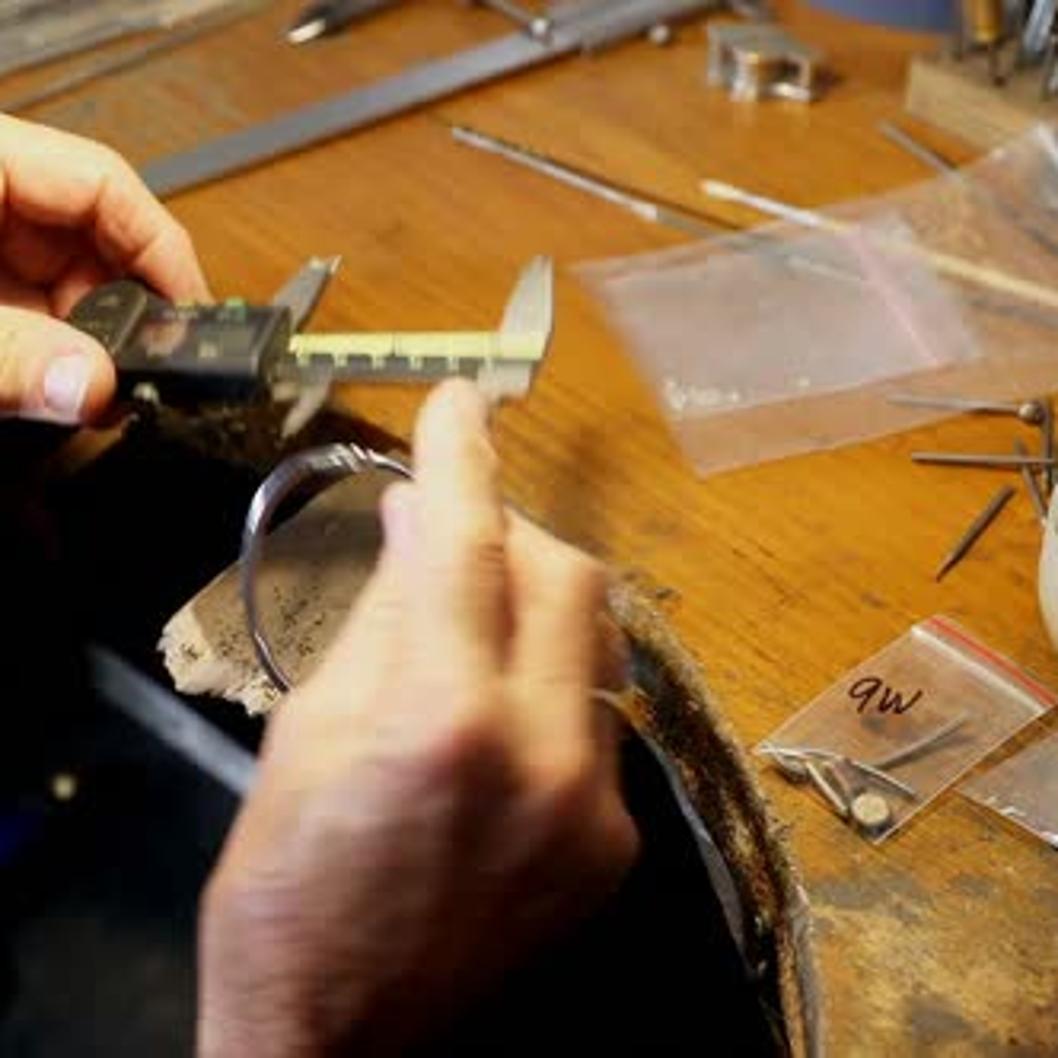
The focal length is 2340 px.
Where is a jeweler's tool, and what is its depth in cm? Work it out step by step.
Position in the image: (301, 361)
Edge pixels: (84, 329), (543, 342)
Apparent size = √((543 − 84)² + (342 − 329)²) = 459 px
Physical size ≈ 14.2 cm
Depth = focal length × physical size / apparent size = 2340 × 14.2 / 459 = 72.4 cm
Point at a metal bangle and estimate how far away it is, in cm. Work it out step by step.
Position in the image: (272, 501)
Edge pixels: (256, 658), (333, 444)
Apparent size = √((333 − 256)² + (658 − 444)²) = 227 px
Physical size ≈ 6.5 cm
Depth = focal length × physical size / apparent size = 2340 × 6.5 / 227 = 67.0 cm
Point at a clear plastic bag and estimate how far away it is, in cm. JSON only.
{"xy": [903, 301], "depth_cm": 80.7}
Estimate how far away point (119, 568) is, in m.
0.98
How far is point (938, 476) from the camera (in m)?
0.73
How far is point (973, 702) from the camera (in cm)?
65.8
